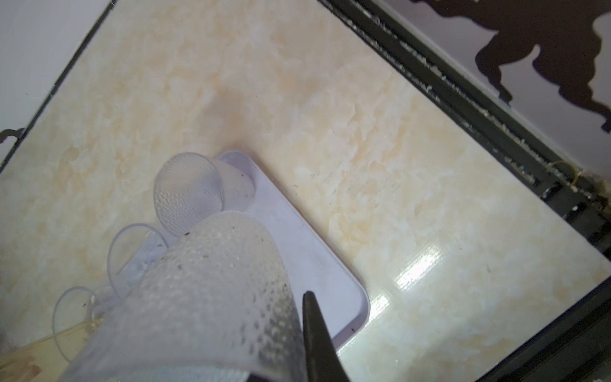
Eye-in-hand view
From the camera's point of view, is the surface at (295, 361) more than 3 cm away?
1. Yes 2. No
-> 1
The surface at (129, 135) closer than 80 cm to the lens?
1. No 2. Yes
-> 2
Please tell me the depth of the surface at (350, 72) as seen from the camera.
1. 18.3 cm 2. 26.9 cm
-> 2
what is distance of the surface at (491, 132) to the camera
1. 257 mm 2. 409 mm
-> 1
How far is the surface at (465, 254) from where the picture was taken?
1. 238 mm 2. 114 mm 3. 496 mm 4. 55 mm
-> 1
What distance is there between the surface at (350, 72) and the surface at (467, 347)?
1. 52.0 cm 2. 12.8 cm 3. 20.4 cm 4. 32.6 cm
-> 4
